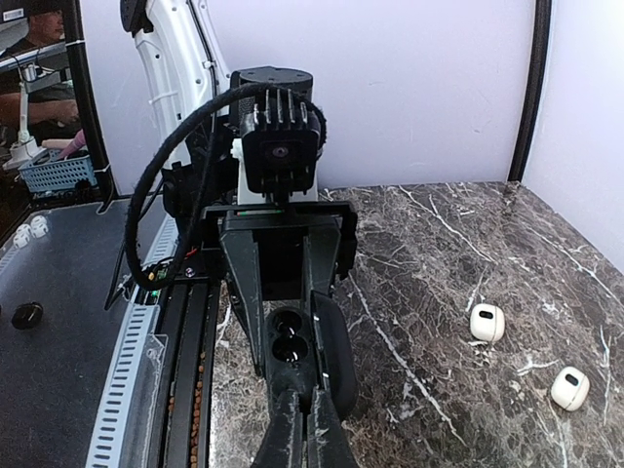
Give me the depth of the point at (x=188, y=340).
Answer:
~36.9 cm
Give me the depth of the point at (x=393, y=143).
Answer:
~70.7 cm
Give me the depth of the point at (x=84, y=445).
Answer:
~24.2 cm
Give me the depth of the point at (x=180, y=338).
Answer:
~37.8 cm
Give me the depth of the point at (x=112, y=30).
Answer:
~49.6 cm
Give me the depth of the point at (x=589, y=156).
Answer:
~51.5 cm
